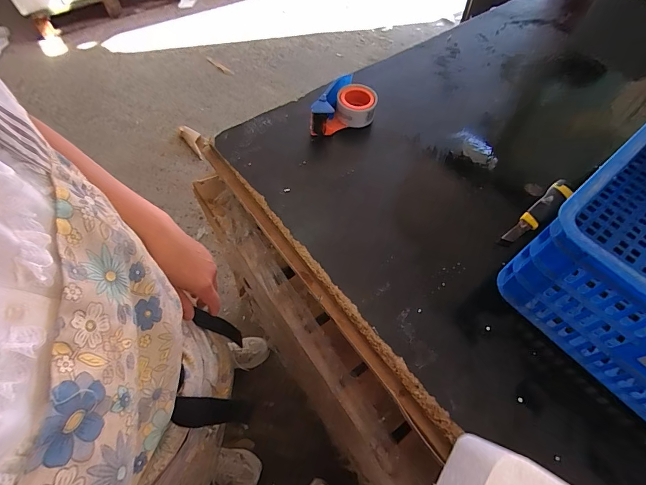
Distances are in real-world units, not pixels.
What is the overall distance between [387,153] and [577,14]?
85.2 cm

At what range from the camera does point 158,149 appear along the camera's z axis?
172.4cm

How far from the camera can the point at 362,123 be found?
69.9cm

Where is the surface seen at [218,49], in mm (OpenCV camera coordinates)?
(-668, -1236, 2178)

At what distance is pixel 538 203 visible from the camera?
1.953ft

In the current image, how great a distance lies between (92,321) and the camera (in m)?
0.225

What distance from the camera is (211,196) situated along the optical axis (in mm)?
779

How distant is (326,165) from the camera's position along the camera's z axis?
26.08 inches

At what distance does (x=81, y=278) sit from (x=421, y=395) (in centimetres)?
41.1

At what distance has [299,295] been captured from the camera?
2.140 ft

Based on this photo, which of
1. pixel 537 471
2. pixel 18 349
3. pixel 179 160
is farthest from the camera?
pixel 179 160

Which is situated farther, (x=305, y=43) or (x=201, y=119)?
(x=305, y=43)

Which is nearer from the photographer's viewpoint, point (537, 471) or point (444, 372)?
point (537, 471)

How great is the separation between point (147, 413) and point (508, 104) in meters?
0.840

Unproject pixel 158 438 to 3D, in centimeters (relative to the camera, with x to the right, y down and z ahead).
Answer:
(-15.1, 18.0, 31.1)

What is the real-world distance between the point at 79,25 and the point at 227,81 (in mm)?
1047

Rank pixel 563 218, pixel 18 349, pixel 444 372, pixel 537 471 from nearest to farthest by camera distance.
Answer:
pixel 18 349 < pixel 537 471 < pixel 563 218 < pixel 444 372

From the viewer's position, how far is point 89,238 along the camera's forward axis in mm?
245

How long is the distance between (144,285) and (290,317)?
1.215 ft

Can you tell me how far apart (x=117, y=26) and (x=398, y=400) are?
9.044 ft

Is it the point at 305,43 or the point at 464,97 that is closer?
the point at 464,97

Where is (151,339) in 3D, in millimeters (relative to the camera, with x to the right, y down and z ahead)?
(-155, 87, 306)

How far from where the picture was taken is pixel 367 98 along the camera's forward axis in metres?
0.695
